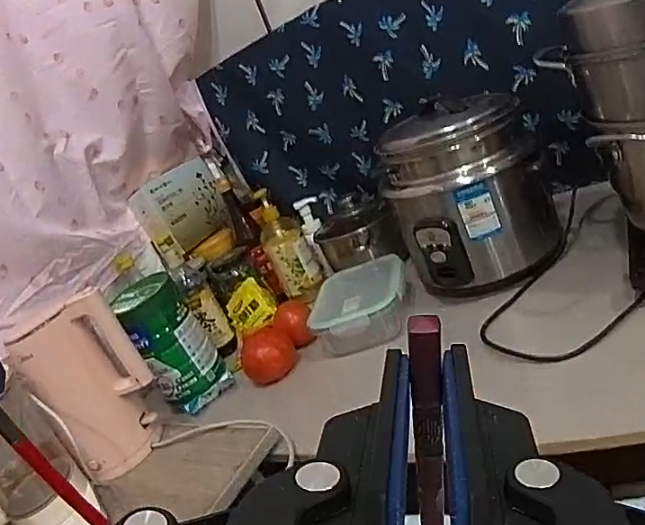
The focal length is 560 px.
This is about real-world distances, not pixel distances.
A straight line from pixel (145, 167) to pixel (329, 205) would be 41.2 cm long.
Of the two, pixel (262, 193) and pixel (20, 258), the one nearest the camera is pixel (20, 258).
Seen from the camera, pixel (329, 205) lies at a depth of 121.5 cm.
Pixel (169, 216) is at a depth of 113.5 cm.
